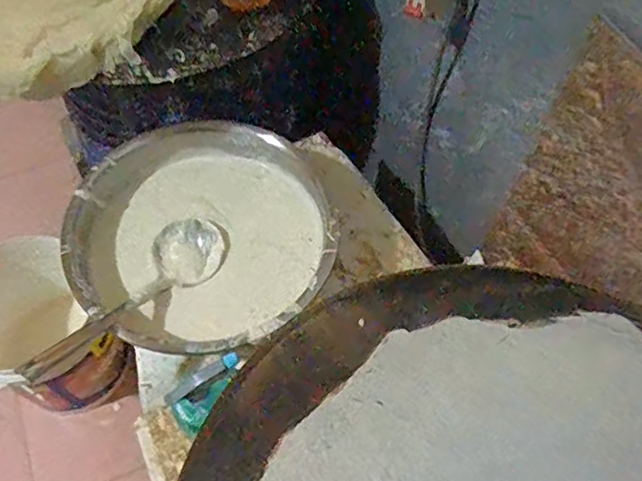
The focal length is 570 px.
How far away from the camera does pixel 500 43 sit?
2.884 feet

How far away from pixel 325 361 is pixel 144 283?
379 mm

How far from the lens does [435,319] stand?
0.543m

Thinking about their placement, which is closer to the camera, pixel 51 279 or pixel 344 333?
pixel 344 333

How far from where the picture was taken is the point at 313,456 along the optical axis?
1.542 feet

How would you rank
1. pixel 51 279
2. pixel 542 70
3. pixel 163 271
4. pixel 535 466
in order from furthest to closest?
1. pixel 51 279
2. pixel 542 70
3. pixel 163 271
4. pixel 535 466

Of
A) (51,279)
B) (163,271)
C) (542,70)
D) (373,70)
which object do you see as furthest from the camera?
(51,279)

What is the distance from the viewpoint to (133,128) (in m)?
0.919

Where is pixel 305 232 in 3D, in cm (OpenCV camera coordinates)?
(-2.5, -1.2, 86.9)

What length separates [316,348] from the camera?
52.4 cm

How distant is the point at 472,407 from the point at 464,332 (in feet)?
0.229

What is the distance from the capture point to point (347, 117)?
1.021 metres

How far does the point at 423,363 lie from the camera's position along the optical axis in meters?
0.519

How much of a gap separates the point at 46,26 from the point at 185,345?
0.525 metres

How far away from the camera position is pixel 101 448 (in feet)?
4.277

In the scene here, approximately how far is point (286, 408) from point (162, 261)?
15.83 inches

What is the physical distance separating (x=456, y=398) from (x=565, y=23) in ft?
2.002

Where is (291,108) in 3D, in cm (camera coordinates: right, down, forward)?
(-5.2, -23.1, 98.8)

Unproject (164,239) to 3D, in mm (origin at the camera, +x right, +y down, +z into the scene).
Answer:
(-239, -2, 844)

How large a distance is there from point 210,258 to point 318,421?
0.413m

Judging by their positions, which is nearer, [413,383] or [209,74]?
[413,383]

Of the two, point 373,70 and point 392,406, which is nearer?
point 392,406

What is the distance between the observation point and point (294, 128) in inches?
39.81
